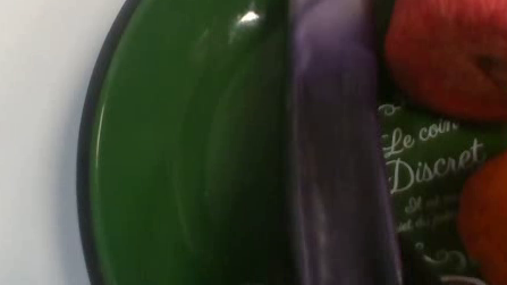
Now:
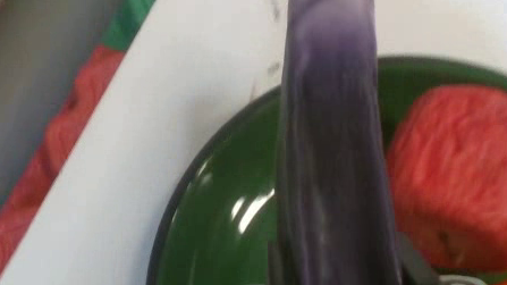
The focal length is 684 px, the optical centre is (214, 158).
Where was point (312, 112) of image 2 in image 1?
moved
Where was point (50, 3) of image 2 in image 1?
out of view
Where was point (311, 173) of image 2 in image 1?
moved
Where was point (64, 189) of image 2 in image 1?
out of view
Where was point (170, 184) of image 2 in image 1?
[115, 25]
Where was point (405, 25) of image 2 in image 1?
out of view
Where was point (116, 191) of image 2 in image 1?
[41, 34]
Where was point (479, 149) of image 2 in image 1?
out of view
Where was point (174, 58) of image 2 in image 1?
out of view
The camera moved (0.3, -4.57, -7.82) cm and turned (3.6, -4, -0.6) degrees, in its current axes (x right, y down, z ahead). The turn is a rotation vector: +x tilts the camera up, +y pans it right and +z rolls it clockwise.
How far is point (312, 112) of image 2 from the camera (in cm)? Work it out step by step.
Match in image 1: it moved, so can't triangulate
Depth ≈ 17.4 cm
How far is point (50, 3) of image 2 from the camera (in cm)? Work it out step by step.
Match in image 1: out of view, so can't triangulate
Depth ≈ 54.9 cm
